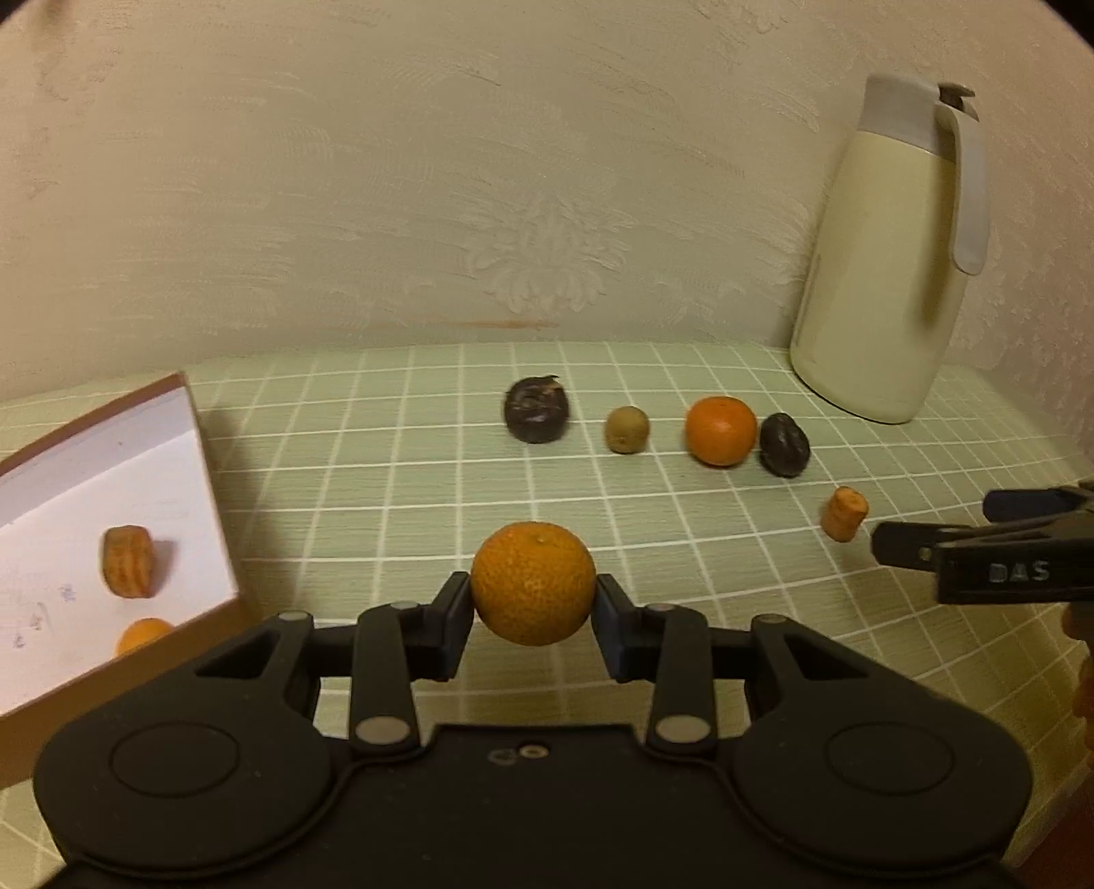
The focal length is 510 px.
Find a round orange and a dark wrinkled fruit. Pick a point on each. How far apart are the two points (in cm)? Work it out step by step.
Round orange: at (533, 575), depth ≈ 13.4 cm
Dark wrinkled fruit: at (537, 409), depth ≈ 28.7 cm
Gap across the image ≈ 6.1 cm
Depth gap = 28.7 − 13.4 = 15.3 cm
Total distance = √(gap across the image² + depth gap²) = √(6.1² + 15.3²) = 16.5 cm
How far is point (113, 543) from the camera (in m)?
0.176
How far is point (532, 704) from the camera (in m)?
0.175
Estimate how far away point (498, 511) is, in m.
0.252
